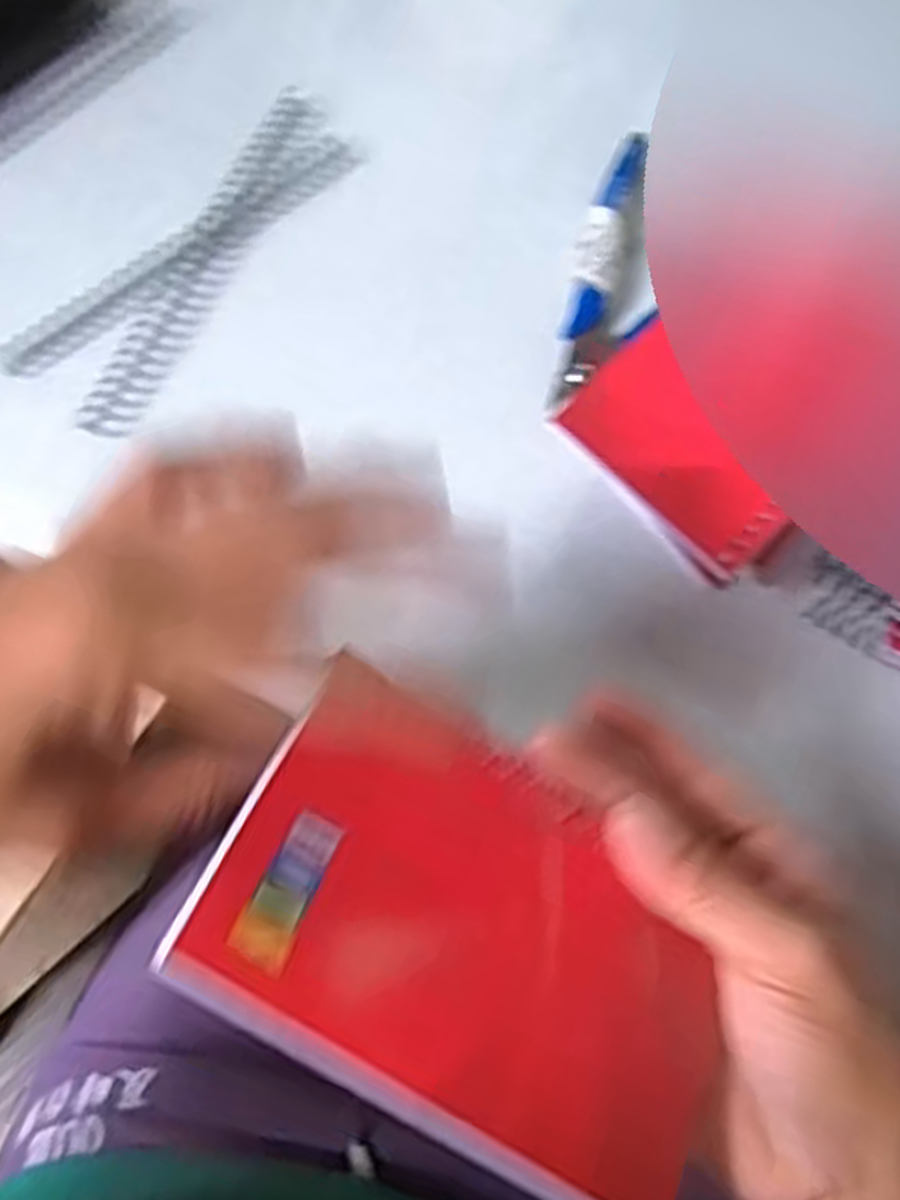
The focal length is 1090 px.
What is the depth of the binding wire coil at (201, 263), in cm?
42.4
